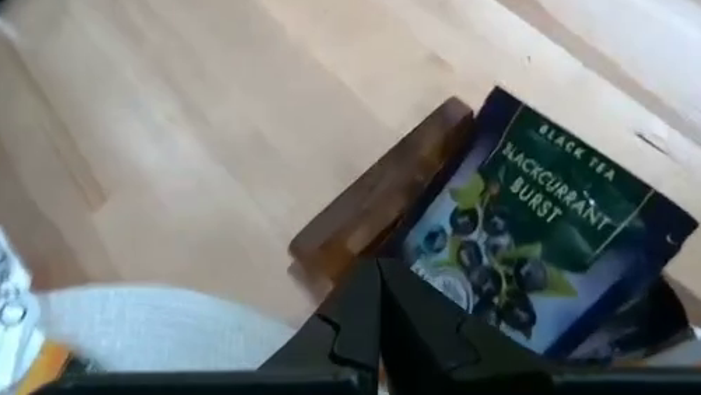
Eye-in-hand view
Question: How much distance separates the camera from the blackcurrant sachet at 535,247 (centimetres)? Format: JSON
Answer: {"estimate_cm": 11.6}

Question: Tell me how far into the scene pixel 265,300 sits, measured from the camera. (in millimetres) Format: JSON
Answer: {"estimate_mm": 183}

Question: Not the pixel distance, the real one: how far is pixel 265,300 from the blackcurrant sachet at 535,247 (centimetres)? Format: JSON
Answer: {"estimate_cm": 11.0}

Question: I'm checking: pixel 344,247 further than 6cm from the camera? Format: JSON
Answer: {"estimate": true}

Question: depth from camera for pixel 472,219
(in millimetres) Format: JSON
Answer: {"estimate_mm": 120}

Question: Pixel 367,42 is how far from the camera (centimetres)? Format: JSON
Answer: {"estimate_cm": 22.7}

